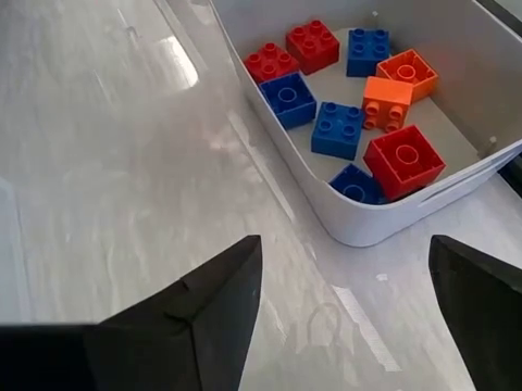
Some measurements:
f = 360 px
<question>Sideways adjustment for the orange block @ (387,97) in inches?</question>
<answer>right by 1.6</answer>
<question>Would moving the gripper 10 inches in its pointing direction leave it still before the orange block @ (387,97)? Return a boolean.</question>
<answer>false</answer>
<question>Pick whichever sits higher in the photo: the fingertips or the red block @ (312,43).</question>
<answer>the red block @ (312,43)</answer>
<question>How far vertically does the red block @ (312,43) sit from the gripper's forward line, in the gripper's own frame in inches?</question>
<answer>up by 2.7</answer>
